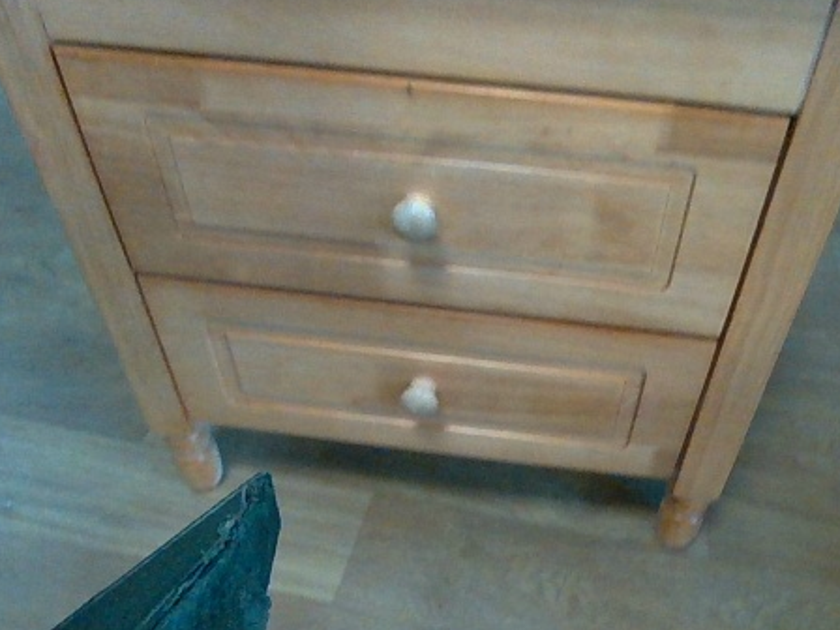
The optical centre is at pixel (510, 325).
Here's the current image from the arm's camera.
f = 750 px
Q: Give the coordinates of the round knob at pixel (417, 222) relative to where the fingertips meet when the gripper is closed, in inches, camera axes x right, y up, z forward.
A: (-2.3, 3.1, 11.9)
